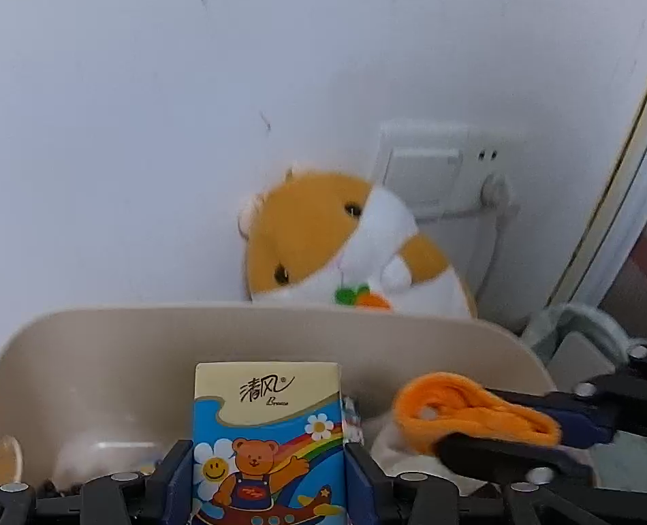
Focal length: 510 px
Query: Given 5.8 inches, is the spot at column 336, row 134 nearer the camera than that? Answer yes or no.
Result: No
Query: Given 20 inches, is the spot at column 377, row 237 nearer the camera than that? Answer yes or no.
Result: Yes
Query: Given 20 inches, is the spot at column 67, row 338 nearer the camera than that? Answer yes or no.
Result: Yes
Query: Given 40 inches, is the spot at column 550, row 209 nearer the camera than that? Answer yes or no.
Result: Yes
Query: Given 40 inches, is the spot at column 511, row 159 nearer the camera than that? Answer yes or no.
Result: Yes
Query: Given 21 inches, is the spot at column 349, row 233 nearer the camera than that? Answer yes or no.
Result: Yes
